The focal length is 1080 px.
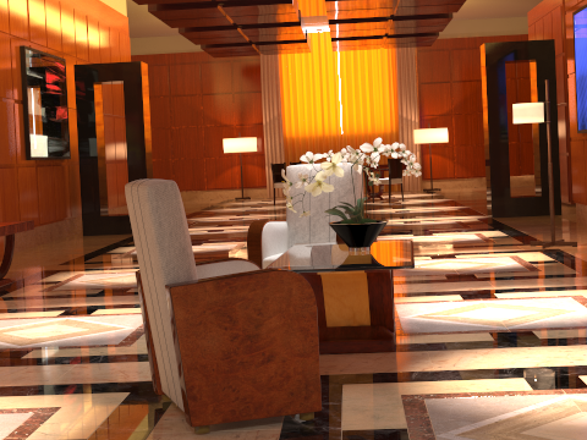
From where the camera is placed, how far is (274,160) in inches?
1062

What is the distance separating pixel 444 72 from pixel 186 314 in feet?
77.1

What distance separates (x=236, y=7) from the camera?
16.2m

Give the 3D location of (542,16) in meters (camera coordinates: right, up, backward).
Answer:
(4.36, 3.57, -18.91)

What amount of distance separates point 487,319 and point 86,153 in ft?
33.6

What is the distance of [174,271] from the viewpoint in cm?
408

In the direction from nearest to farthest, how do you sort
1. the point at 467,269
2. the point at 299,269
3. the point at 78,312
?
the point at 299,269 < the point at 78,312 < the point at 467,269

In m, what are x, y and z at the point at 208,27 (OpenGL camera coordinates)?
(-1.49, 3.39, -18.94)

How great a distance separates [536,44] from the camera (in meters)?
15.3

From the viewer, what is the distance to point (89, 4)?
57.8 ft

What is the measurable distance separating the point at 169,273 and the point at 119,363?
5.54 feet

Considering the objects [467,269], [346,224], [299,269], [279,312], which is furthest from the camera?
[467,269]

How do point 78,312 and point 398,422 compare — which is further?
point 78,312

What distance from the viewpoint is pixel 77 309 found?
7.79 m

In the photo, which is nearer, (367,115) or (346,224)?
(346,224)

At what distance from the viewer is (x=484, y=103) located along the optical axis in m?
15.6

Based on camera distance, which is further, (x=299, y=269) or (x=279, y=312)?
(x=299, y=269)

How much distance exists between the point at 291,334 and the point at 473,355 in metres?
1.57

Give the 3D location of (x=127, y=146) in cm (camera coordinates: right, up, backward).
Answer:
(-240, 107, -1567)

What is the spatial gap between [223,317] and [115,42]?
15997mm

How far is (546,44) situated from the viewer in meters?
15.3

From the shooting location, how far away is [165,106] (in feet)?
89.3

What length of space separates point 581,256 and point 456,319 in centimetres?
365
